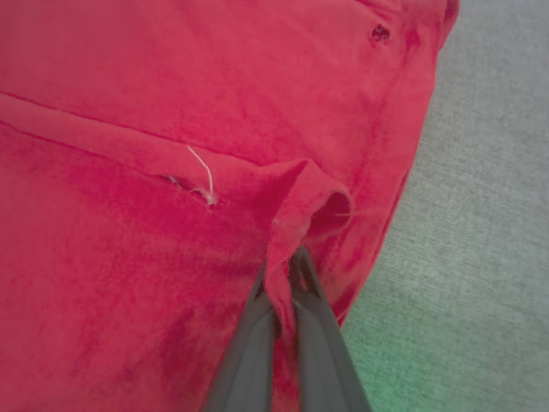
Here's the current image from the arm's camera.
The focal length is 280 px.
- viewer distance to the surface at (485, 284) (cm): 11.0
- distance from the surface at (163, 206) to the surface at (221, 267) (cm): 3.3
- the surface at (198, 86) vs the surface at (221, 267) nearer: surface at (221, 267)
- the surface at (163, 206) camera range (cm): 11.0
